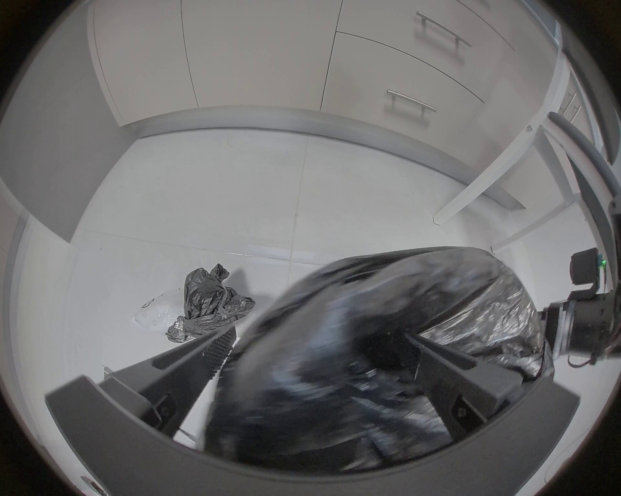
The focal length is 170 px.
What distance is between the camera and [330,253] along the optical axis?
33.8cm

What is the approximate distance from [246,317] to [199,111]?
2.070 ft

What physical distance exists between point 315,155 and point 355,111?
177 millimetres

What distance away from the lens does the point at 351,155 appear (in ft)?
1.618

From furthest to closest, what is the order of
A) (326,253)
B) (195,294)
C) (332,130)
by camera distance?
1. (332,130)
2. (326,253)
3. (195,294)

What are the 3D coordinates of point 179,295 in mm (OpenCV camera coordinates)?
(-206, 75, 217)

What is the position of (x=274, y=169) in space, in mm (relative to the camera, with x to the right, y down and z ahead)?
(-94, -211, 419)

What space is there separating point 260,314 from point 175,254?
8.57 inches

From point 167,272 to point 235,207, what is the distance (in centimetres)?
20.2

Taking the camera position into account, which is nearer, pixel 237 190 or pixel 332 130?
pixel 237 190

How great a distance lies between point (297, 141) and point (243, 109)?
20.3cm

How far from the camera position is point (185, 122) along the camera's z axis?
1.427ft

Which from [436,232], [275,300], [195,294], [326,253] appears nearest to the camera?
[195,294]

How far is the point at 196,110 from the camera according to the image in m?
0.380

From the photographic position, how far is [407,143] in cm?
46.6

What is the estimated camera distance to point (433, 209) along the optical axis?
1.478 feet

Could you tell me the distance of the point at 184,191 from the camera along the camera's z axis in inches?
13.99

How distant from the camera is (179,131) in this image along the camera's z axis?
466 mm

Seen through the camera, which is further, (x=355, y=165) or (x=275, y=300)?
(x=355, y=165)

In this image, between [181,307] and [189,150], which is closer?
[181,307]

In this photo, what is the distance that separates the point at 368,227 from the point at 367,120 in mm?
329

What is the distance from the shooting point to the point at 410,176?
50.1 centimetres

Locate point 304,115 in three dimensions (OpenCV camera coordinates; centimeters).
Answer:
(-1.5, -40.4, 42.6)
